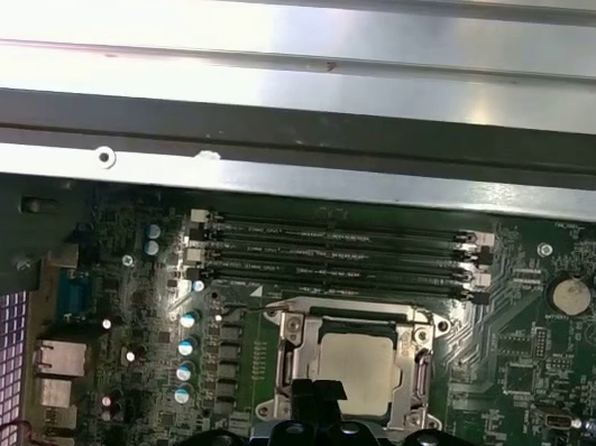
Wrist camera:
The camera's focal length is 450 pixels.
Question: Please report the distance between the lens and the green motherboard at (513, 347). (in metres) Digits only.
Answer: 0.248

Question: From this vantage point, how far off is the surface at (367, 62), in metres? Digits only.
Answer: 0.277

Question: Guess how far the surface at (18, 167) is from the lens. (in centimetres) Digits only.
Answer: 9.7

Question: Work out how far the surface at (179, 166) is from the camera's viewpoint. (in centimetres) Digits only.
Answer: 9.7

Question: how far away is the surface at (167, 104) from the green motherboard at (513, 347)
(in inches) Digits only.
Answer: 9.2

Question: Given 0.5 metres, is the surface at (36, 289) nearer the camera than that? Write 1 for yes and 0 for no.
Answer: 1

